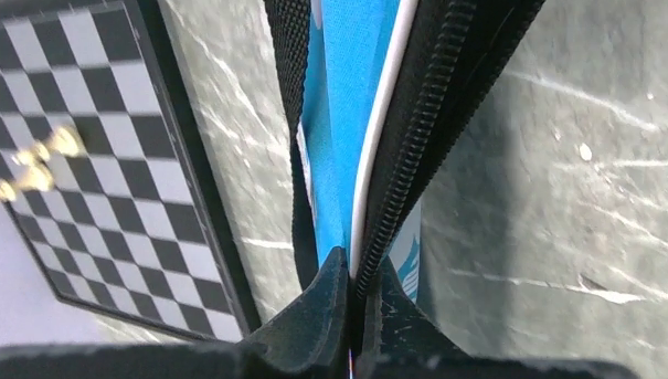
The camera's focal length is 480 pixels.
The camera's distance to the spot at (22, 20) comes out to 38.2cm.
In this photo, of the spot at (369, 27) and the spot at (587, 138), the more distant one is the spot at (587, 138).
The depth at the spot at (585, 51) is 20.6cm.
As far as I can tell, the spot at (125, 307) is 51.8cm from the camera.
The spot at (369, 27) and the spot at (587, 138) sit about 16.8cm from each other.
